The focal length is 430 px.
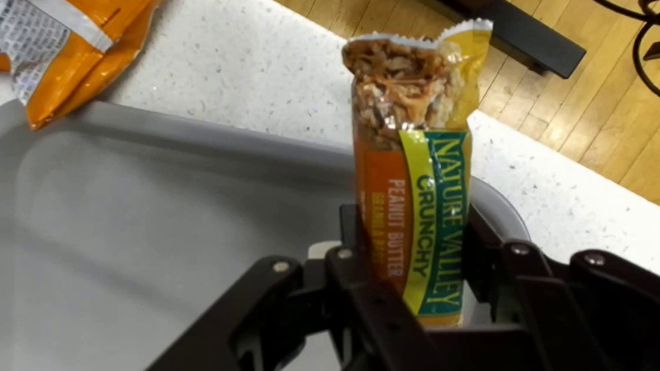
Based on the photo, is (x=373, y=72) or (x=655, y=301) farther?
(x=373, y=72)

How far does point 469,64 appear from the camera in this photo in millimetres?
137

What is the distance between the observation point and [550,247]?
0.235 metres

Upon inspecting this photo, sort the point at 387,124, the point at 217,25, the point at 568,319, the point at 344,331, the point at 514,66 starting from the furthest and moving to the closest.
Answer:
the point at 514,66 → the point at 217,25 → the point at 387,124 → the point at 344,331 → the point at 568,319

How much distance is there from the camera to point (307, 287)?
12.0 cm

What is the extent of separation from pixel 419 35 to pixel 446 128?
958 mm

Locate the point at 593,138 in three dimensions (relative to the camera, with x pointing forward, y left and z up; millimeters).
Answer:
(1061, -649, 117)

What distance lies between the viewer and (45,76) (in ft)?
0.620

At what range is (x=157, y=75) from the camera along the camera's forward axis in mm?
225

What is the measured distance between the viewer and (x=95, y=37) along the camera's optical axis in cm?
19.6

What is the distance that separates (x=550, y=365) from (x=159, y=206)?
0.696 ft

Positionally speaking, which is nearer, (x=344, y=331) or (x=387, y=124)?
(x=344, y=331)

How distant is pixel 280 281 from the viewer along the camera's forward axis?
0.113m

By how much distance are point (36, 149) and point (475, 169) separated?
0.238m

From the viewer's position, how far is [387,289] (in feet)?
0.329

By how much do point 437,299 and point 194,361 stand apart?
0.091 metres

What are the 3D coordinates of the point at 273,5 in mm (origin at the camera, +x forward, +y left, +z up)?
(215, 28, 90)

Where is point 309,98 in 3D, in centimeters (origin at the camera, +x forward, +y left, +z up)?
(22.4, 1.1, 4.5)

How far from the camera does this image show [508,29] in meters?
0.955

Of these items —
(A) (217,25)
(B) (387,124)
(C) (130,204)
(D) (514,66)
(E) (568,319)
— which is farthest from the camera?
(D) (514,66)

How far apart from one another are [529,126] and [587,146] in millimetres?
154

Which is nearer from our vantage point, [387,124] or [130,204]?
[387,124]

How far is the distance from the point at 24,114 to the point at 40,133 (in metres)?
0.016
